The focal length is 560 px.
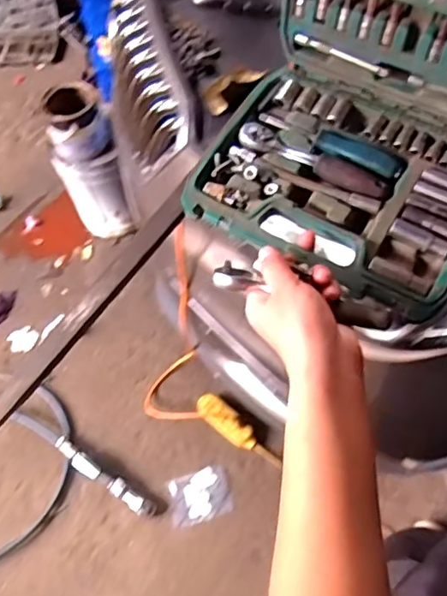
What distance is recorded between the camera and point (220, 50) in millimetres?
890

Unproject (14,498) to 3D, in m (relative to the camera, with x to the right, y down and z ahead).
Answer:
(-0.549, 0.526, 1.458)

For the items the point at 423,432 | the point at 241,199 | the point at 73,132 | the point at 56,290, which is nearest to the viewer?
the point at 241,199

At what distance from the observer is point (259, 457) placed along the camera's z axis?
57.06 inches

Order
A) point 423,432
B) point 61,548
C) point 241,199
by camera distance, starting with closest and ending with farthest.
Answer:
point 241,199
point 423,432
point 61,548

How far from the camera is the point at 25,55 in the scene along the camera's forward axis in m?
2.292

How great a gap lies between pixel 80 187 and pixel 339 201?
1.312m

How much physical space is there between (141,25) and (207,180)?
2.051 ft

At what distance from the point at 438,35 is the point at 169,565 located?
1280 millimetres

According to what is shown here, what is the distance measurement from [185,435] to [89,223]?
0.769m

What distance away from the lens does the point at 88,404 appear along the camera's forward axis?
1.534 metres

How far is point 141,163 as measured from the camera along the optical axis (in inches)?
40.55

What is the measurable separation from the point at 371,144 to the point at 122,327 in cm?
120.7

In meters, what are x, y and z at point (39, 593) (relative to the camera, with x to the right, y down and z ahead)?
(-0.434, 0.698, 1.312)

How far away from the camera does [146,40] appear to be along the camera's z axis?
96.9 centimetres

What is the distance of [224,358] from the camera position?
1.107 m

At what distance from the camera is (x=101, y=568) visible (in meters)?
1.348

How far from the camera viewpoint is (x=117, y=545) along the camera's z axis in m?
1.371

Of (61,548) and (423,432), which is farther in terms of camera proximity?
(61,548)

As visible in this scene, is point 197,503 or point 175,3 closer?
point 175,3

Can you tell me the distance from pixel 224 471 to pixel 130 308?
54.2cm

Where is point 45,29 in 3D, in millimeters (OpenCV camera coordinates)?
(-737, -1113, 2326)

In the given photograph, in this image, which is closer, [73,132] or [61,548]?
[61,548]
